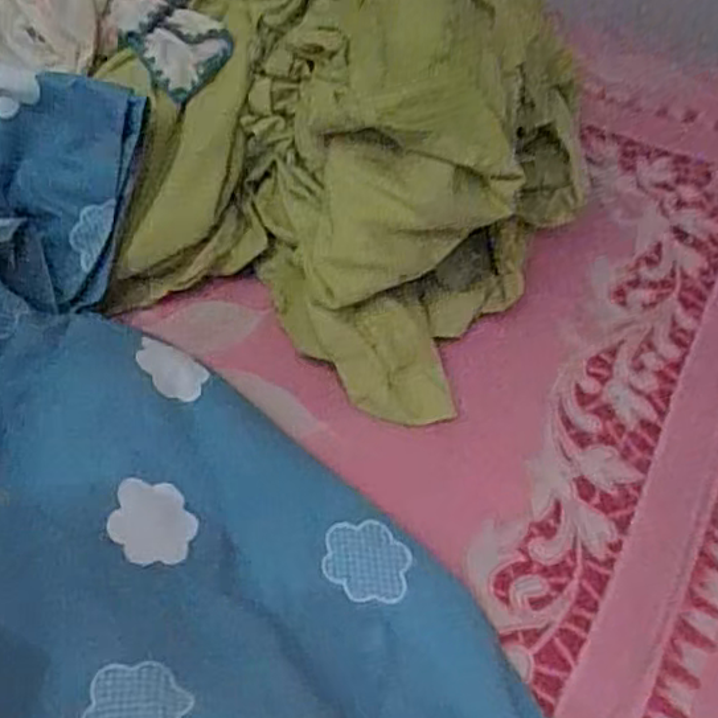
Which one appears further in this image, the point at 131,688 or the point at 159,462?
the point at 159,462

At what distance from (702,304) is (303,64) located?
42.6 cm

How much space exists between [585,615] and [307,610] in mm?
203

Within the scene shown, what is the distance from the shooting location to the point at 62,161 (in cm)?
67.5

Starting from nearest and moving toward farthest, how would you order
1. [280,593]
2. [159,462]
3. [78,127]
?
[280,593] → [159,462] → [78,127]

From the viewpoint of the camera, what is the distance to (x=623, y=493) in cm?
67.4

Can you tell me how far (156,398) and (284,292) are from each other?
0.174m

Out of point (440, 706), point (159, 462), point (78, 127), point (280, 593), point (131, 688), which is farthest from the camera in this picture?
point (78, 127)

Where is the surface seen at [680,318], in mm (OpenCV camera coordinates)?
(287, -37, 806)

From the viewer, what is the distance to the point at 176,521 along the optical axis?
0.573 meters

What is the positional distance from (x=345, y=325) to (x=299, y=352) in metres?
0.055

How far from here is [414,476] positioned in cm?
67.3

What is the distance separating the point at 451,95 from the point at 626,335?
277mm

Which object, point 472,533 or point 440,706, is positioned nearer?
point 440,706

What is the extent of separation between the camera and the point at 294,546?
1.896ft

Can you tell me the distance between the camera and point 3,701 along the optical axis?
1.310ft

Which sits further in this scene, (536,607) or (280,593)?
(536,607)

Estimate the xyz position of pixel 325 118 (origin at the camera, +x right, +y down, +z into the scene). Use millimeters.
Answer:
(-29, -197, 693)

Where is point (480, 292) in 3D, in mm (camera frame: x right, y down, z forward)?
(105, -58, 759)

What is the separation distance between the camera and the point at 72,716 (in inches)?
16.01

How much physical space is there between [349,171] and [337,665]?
1.259 feet

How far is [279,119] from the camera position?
728 mm

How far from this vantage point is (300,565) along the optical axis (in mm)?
568
